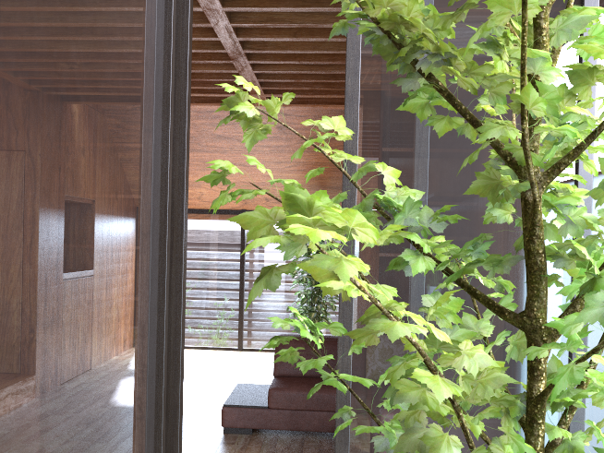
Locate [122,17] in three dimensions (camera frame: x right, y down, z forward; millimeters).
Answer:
(-458, -531, 2084)

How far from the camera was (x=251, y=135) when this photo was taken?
6.96ft

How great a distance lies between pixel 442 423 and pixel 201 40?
3.30 meters

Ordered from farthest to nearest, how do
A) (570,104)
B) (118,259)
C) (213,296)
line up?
(213,296) → (118,259) → (570,104)

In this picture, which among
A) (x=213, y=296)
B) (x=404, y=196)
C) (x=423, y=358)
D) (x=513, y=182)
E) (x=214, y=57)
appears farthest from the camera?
(x=213, y=296)

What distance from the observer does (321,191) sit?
1.05 meters

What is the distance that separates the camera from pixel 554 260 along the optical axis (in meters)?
1.64

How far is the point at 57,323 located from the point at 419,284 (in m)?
1.31

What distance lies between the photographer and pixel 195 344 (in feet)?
29.5

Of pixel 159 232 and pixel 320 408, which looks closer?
pixel 159 232

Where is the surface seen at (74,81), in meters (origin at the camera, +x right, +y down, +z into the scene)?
(-0.48, -0.30, 1.71)

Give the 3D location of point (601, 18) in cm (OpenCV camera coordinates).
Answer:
(94, -65, 265)

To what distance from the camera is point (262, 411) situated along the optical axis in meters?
5.09

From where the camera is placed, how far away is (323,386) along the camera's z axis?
5170mm

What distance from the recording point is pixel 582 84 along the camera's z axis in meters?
1.54

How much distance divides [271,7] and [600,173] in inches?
69.7

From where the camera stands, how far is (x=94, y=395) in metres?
1.90

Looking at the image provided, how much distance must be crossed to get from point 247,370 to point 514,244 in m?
6.20

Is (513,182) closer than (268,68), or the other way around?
(513,182)

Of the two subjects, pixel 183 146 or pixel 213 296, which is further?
pixel 213 296

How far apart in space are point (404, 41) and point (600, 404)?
93cm

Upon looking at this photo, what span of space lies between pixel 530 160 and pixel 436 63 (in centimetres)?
28

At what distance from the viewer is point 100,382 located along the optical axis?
195 centimetres
